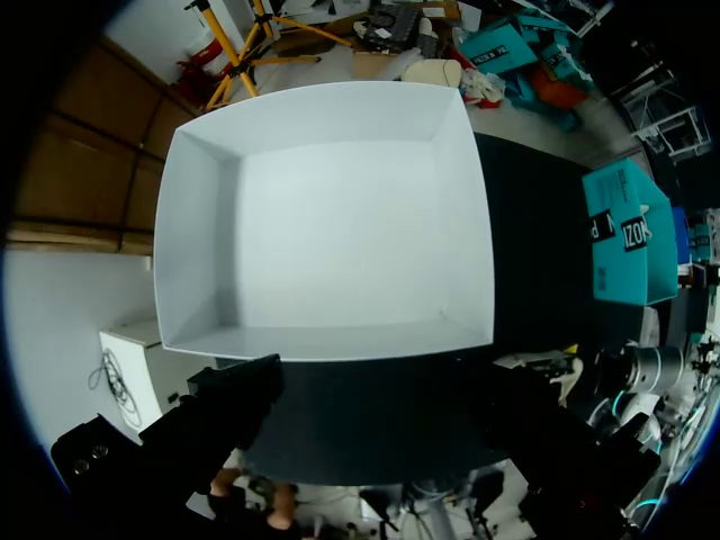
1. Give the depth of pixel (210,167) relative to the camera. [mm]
301
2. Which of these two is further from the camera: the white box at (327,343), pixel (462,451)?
pixel (462,451)
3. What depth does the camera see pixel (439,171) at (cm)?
32.6
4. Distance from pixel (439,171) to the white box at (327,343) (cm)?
29.0
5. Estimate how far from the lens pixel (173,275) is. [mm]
237
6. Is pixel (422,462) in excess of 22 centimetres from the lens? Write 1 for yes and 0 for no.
1
